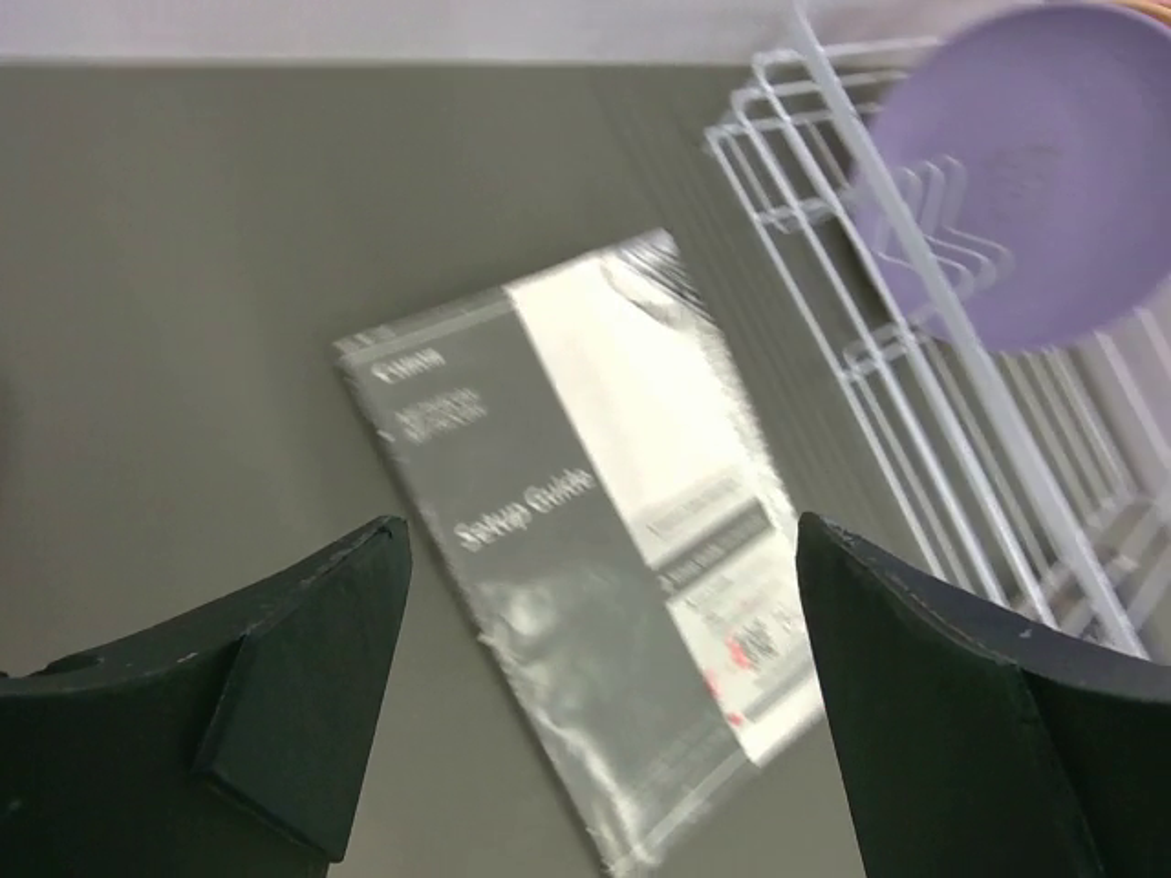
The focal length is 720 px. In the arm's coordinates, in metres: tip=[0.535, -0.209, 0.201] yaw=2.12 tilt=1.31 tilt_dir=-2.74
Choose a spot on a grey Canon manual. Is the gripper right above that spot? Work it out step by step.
Grey Canon manual: at (562, 419)
Going straight down, the gripper lands at: (408, 632)
Error right in the picture: about 0.060 m
Error up in the picture: about 0.102 m
Picture right, in the arm's axes = (cos(yaw), sin(yaw)) = (cos(2.12), sin(2.12)) = (-0.522, 0.853)
Picture up, in the arm's axes = (-sin(yaw), cos(yaw)) = (-0.853, -0.522)
Move = error right * picture right + error up * picture up = 0.060 * (-0.522, 0.853) + 0.102 * (-0.853, -0.522) = (-0.118, -0.002) m
Target = tip + move = (0.535, -0.209) + (-0.118, -0.002) = (0.417, -0.211) m
Length of the move = sqrt((-0.118)^2 + (-0.002)^2) = 0.118 m
Lined up (within 0.02 m)? 0.118 >= 0.02, so no
